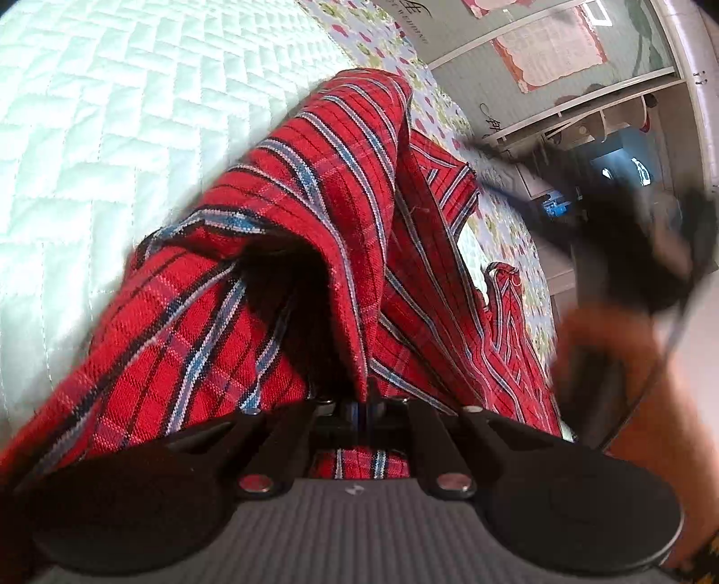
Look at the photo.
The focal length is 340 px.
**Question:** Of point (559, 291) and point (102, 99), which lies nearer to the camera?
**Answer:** point (102, 99)

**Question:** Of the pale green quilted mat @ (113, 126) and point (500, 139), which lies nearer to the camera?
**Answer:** the pale green quilted mat @ (113, 126)

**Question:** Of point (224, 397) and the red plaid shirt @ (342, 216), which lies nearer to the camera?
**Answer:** point (224, 397)

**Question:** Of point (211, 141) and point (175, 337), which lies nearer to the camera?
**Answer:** point (175, 337)

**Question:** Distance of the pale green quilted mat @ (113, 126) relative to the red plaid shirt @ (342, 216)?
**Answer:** 9.0 centimeters

